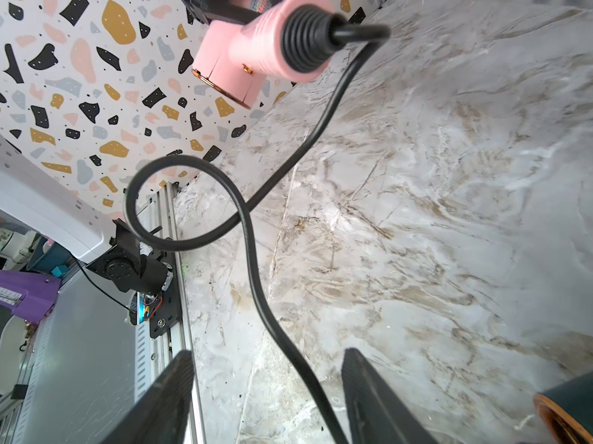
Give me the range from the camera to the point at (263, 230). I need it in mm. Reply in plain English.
The point at (263, 230) lies at roughly 432 mm from the camera.

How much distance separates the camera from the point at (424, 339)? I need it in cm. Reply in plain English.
The camera sees the point at (424, 339) at a depth of 26.8 cm.

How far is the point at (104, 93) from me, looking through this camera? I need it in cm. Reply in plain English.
The estimated depth of the point at (104, 93) from the camera is 50.7 cm.

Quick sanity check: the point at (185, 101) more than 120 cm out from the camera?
no

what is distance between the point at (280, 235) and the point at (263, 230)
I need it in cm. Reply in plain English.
The segment joining the point at (280, 235) and the point at (263, 230) has a length of 3.7 cm.

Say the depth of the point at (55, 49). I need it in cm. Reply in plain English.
The distance from the camera to the point at (55, 49) is 43.5 cm.

